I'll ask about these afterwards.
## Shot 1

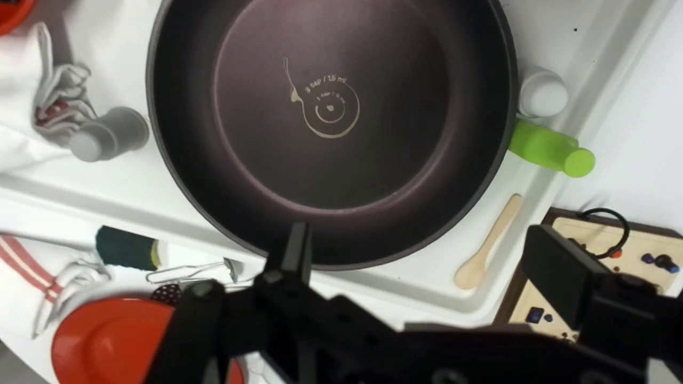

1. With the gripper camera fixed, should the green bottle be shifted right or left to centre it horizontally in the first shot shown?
Left
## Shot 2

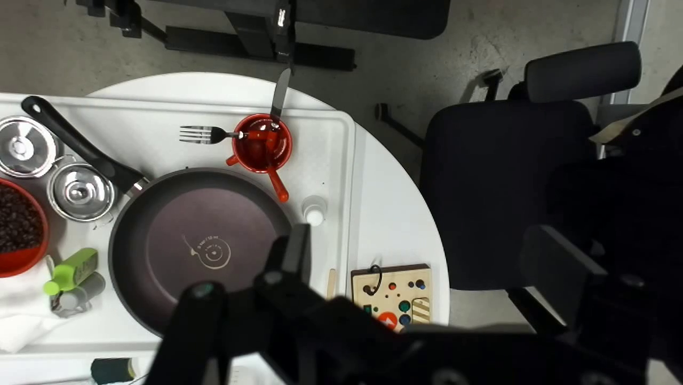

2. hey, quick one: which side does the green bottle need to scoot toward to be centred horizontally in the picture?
Right
